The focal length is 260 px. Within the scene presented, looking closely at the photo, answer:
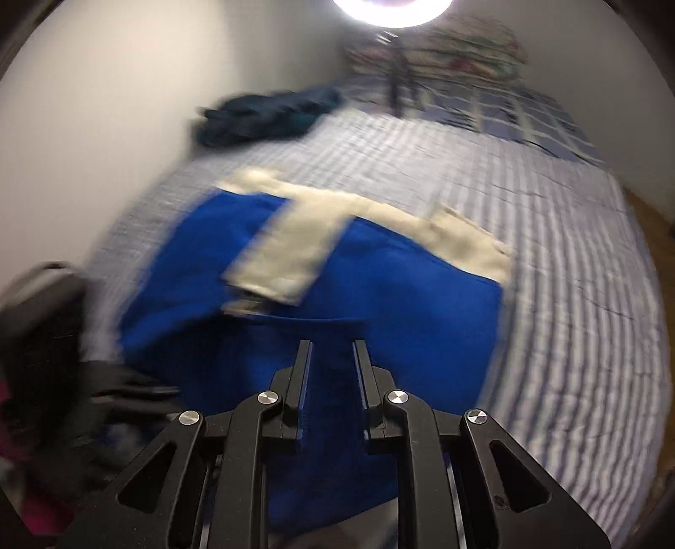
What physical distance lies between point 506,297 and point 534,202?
0.17m

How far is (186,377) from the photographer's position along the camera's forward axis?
0.519 feet

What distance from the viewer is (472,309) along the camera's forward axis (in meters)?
0.14

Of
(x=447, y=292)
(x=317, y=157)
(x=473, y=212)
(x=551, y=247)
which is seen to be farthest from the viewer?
(x=317, y=157)

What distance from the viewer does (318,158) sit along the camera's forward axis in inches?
15.63

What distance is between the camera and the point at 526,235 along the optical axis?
0.23m

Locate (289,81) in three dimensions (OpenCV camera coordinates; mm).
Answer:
(-147, -682, 692)

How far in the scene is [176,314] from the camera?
0.578 feet

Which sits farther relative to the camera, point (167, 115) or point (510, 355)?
point (167, 115)

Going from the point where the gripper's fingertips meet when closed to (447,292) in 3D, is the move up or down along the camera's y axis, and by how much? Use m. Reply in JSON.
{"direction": "up", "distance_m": 0.029}

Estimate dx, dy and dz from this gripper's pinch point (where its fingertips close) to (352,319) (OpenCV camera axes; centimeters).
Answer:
(1.1, -1.3, 2.6)

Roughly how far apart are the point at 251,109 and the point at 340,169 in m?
0.28

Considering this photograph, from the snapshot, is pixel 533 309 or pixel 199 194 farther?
pixel 199 194

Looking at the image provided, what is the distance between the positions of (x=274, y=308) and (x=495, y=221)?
0.25 m

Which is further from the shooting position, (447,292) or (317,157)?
(317,157)

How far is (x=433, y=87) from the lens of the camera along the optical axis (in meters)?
0.64

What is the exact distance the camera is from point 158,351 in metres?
0.16

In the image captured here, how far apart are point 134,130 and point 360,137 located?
0.49 metres

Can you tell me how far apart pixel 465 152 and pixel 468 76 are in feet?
2.26

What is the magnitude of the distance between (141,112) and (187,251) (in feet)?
1.56

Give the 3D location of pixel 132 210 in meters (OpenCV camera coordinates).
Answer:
(-0.454, -0.159, 0.448)

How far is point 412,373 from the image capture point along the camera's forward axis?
0.428 ft

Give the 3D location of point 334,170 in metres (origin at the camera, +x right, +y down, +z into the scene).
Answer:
(0.003, -0.165, 0.365)

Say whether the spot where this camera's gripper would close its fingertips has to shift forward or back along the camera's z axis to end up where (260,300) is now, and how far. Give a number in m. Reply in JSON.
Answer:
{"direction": "forward", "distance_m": 0.054}

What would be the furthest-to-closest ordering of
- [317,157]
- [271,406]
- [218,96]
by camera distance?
1. [218,96]
2. [317,157]
3. [271,406]

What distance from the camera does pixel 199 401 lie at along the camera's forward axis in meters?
0.15

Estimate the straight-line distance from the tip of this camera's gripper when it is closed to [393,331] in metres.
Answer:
0.04
